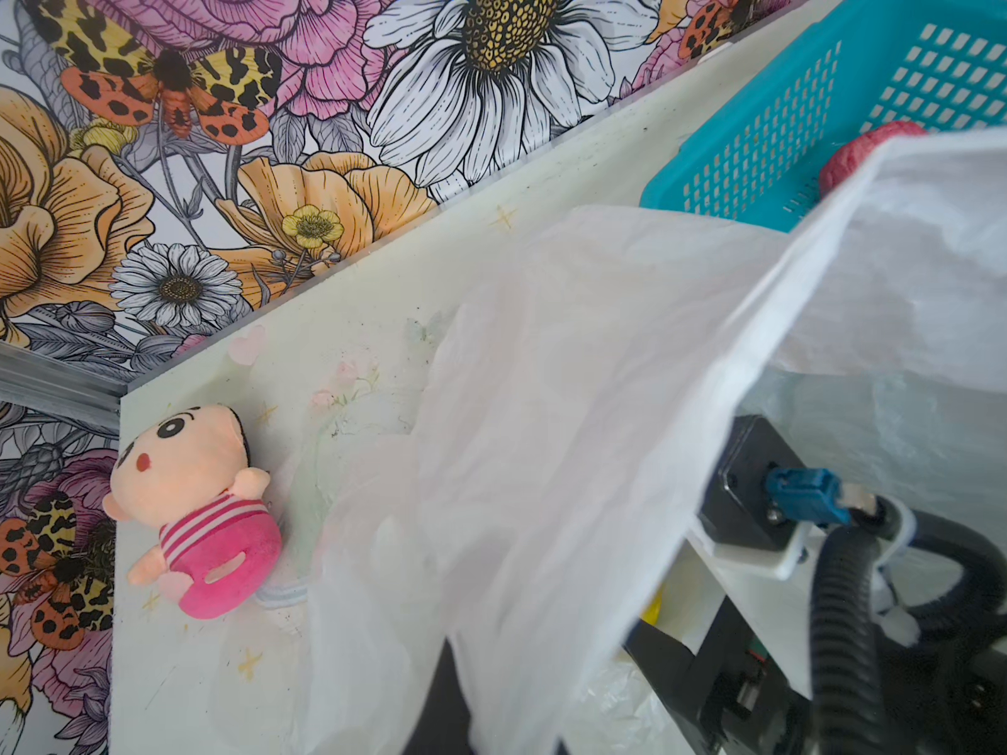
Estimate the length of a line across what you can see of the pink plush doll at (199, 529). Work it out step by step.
Physical size ≈ 16.6 cm
Endpoints: (162, 421), (227, 611)
Size in pixels = √((227 - 162)² + (611 - 421)²) = 201 px
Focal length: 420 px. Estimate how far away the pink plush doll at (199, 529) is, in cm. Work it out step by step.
Distance = focal length × physical size / size in pixels = 420 × 16.6 / 201 = 34.7 cm
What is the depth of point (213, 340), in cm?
55.0
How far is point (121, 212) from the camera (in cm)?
40.2
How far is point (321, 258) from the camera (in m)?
0.53
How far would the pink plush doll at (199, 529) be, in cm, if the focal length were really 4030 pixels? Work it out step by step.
Distance = focal length × physical size / size in pixels = 4030 × 16.6 / 201 = 332.8 cm
